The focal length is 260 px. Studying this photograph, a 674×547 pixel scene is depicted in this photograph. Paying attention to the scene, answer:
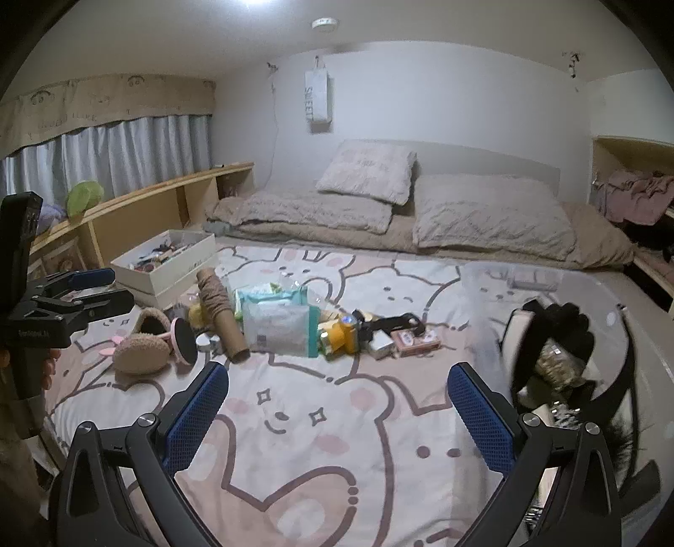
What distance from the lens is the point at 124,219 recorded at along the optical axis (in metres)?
0.850

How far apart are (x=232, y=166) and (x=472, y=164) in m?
1.231

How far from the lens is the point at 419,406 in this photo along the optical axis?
1.177 ft

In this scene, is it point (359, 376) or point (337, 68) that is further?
point (337, 68)

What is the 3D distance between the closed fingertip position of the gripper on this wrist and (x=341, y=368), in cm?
33.3

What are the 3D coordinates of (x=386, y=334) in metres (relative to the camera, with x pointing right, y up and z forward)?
(0.092, -0.086, 0.500)

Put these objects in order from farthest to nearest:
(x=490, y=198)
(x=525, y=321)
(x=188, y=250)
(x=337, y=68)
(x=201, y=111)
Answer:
(x=201, y=111), (x=337, y=68), (x=490, y=198), (x=188, y=250), (x=525, y=321)

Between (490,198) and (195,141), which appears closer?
(490,198)

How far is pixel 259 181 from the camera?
140.4 centimetres

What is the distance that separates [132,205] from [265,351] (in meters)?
1.045

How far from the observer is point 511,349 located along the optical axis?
204 mm

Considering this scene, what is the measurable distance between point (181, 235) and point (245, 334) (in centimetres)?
60.9

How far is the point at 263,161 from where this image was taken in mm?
1336

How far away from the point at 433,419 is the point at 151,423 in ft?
1.217

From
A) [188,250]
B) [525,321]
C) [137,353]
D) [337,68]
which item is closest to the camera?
[525,321]

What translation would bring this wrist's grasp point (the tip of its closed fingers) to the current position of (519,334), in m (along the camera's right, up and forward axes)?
(0.167, -0.005, 0.071)

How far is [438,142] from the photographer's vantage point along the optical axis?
3.411 ft

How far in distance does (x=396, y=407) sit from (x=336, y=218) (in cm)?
75.4

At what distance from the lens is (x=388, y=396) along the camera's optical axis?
1.253 ft

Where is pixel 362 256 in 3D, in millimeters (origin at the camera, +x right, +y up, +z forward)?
(72, 110, 846)

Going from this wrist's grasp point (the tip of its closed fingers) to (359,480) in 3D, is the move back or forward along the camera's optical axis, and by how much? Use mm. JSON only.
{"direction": "forward", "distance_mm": 129}

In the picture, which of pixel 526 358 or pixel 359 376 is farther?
pixel 359 376

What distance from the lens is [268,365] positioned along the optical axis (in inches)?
17.65

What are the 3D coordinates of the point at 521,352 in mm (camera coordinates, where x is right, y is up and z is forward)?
(170, -59, 196)

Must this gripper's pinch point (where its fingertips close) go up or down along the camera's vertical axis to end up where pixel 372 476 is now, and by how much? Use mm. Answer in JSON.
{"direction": "down", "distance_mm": 195}

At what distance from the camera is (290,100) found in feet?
3.646

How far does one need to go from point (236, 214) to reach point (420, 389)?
100.1 cm
